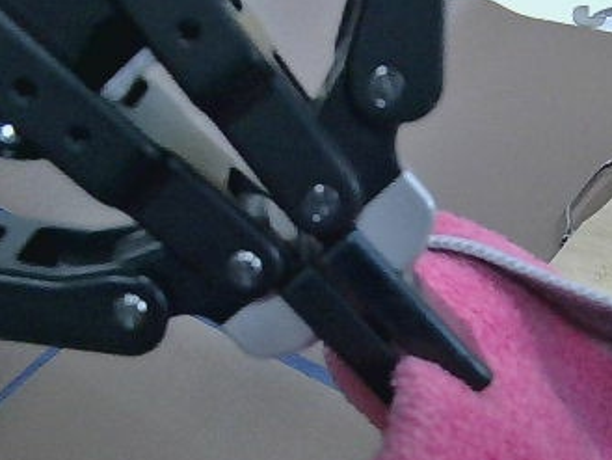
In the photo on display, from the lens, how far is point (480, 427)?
156 mm

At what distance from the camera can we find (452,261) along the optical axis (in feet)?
0.606

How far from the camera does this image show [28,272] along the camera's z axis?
0.132 m

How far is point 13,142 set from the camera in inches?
4.63

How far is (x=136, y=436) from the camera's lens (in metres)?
0.505

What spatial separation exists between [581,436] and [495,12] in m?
0.647

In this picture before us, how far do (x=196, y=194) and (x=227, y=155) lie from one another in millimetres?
10

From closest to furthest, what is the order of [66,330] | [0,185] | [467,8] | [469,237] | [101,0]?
[101,0]
[66,330]
[469,237]
[0,185]
[467,8]

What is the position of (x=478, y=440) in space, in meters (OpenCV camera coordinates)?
(0.032, 0.039, 0.155)

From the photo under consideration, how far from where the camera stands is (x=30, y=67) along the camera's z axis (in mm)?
110

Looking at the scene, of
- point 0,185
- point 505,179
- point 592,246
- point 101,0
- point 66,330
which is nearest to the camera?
point 101,0

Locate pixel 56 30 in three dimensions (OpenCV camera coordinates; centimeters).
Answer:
(-3.1, -2.5, 11.1)

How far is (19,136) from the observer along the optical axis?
0.117 meters

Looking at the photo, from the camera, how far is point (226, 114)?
11.7 centimetres

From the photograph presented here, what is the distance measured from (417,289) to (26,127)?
68 millimetres

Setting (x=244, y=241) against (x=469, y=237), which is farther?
(x=469, y=237)

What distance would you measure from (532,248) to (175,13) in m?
0.471

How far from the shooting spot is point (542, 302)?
0.187 metres

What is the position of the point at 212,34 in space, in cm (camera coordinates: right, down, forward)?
(-1.2, -2.4, 11.1)

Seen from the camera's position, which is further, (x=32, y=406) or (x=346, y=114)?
(x=32, y=406)

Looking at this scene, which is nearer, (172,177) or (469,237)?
(172,177)

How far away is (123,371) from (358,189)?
0.445 metres

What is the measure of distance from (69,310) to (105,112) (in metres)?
0.034
